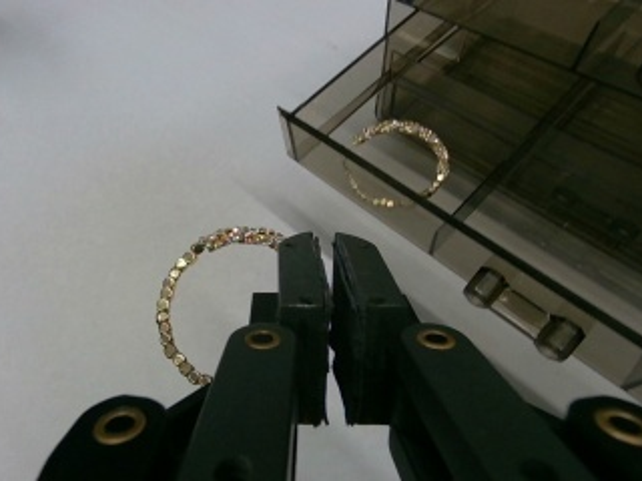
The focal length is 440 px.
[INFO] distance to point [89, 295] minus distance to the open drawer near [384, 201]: 3.4 centimetres.
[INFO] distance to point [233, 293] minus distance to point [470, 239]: 5.6 centimetres.
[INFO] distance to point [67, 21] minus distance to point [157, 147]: 8.2 centimetres.
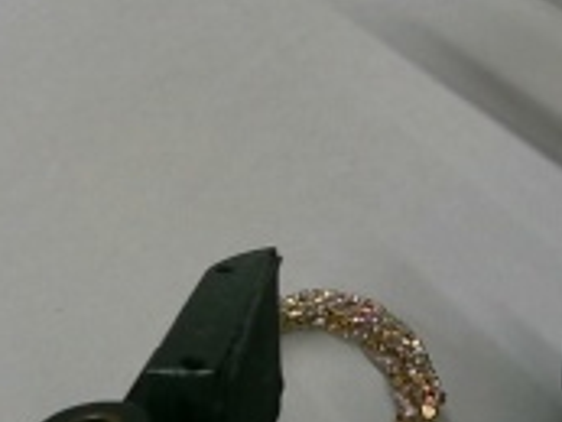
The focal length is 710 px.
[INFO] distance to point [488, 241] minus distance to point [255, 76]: -4.4 centimetres.
